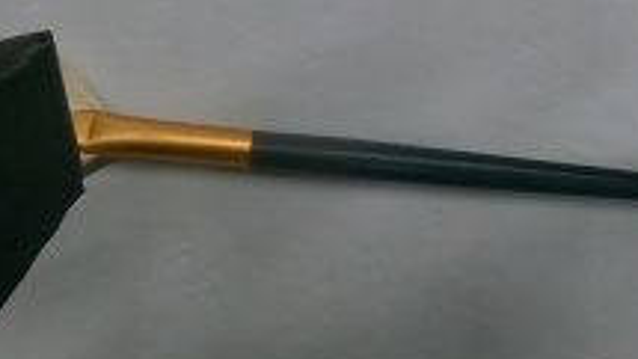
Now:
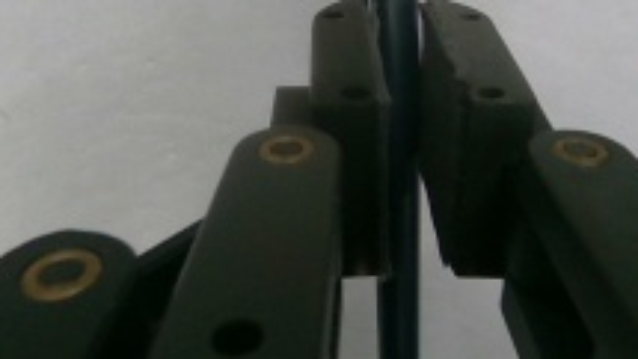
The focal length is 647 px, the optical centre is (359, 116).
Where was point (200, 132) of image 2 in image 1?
[220, 234]
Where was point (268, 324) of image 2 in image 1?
on the gripper
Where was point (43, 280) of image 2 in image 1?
on the gripper
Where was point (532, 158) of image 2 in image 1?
on the gripper
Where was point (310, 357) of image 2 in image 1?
on the gripper
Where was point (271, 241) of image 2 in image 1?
on the gripper
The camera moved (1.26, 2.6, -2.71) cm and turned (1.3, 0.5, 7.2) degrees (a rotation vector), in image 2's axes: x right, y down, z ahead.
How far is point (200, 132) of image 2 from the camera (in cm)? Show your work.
In image 1: (220, 234)
Lens distortion: small
Corrected for the turn = (220, 234) rotated by (-1.3, -0.5, -7.2) degrees = (230, 266)
Shift in y = 266 - 132 = 134 px
Pixels from centre = 266 - 116 = 150 px
Depth = (focal length × move down - pixels from centre × move ahead) / shift = (647 × 2.6 - 150 × (-2.71)) / 134 = (1682.2 - (-406.5)) / 134 = 2088.7 / 134 = 15.6 cm
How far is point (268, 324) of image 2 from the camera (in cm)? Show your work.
In image 1: it moves with the camera, so can't triangulate
Estimated depth ≈ 5.1 cm
